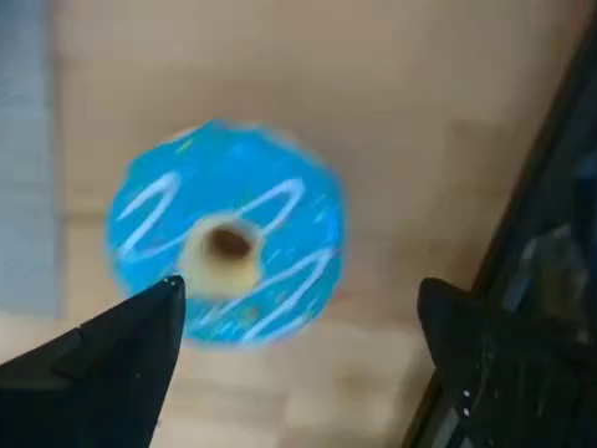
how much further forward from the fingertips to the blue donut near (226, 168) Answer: 23 millimetres
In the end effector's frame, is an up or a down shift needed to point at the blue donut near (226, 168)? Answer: up
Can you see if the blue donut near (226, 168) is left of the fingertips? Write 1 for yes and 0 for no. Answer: 1
